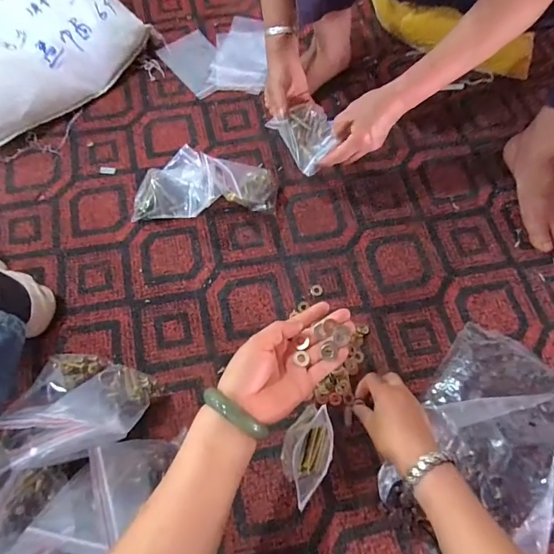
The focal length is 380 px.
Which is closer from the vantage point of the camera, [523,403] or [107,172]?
[523,403]

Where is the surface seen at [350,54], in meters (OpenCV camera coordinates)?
(0.132, -0.402, 0.688)

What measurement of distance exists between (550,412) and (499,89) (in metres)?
0.566

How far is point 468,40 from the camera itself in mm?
473

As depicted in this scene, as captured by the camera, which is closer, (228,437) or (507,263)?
(228,437)

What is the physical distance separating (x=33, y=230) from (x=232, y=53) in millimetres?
484

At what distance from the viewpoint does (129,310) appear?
547mm

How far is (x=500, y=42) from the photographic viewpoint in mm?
474

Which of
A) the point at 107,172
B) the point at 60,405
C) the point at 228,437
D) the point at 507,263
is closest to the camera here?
the point at 228,437

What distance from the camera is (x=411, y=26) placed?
2.250 feet

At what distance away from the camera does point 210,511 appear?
1.005 feet

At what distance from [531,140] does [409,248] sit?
0.244 metres

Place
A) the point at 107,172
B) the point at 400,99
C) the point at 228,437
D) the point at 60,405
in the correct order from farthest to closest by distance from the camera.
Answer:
the point at 107,172 → the point at 400,99 → the point at 60,405 → the point at 228,437

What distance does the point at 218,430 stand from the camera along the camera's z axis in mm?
330

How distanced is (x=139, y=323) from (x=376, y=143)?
0.420 meters

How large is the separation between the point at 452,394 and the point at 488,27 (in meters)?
0.456

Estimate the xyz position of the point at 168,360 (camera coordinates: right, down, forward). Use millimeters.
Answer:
(-148, 115, 523)

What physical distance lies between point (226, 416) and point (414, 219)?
434 millimetres

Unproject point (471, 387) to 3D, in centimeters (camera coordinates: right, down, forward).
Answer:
(24.8, 14.1, 48.6)

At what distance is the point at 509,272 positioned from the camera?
0.568 m

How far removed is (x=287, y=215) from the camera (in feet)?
1.987

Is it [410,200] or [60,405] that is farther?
[410,200]

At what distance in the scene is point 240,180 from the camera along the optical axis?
0.600m
